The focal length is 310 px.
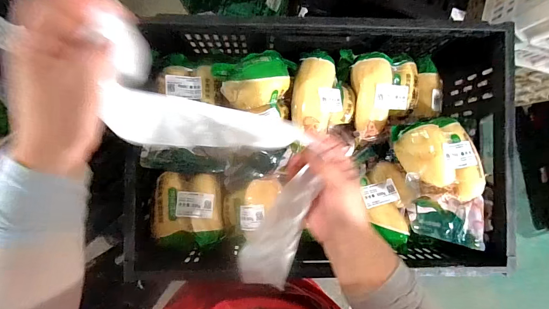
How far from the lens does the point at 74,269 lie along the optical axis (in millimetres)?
293

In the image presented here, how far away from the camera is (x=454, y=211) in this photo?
47.9 centimetres

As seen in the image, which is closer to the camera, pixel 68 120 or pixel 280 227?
pixel 68 120

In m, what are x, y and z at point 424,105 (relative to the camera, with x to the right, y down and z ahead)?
(0.287, -0.093, 0.595)

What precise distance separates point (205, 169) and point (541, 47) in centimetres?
74.1

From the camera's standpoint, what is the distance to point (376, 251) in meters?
0.332

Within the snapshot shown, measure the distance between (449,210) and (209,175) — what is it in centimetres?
38.8

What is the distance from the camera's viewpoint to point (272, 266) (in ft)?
1.218

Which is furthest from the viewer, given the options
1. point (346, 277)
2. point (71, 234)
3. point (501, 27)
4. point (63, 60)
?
point (501, 27)

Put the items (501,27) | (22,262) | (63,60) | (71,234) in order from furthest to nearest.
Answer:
(501,27) > (71,234) > (22,262) > (63,60)

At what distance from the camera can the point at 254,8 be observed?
1318mm

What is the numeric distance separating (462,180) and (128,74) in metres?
0.488

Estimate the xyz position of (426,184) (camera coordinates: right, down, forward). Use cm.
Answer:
(24.7, 4.9, 50.6)

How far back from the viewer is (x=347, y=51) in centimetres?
57.2

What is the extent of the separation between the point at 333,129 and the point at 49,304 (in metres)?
0.472

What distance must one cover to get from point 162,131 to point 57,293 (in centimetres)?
17.5

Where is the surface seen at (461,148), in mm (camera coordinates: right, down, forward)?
(299, -10, 498)

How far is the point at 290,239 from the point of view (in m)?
0.368

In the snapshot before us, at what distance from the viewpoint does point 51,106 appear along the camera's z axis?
0.228m

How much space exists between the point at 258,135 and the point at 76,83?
7.22 inches

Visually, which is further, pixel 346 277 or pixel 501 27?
pixel 501 27

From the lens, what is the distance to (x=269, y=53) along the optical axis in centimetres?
52.7
